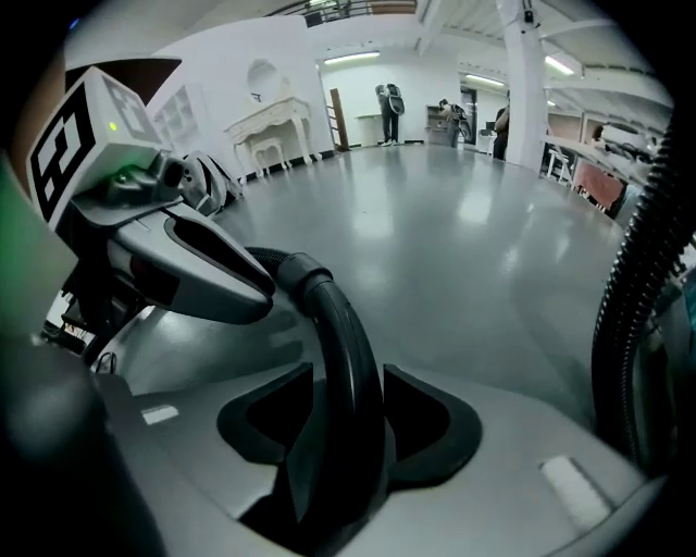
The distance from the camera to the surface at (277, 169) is 182.8 cm.
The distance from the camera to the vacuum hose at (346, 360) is 10.2 cm.
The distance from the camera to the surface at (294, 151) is 164.4 cm.
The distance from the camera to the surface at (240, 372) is 13.4 cm.
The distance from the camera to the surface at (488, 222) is 25.3 cm.
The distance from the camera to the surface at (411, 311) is 16.0 cm.
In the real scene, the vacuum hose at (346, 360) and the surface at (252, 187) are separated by 161.4 cm, point to point.
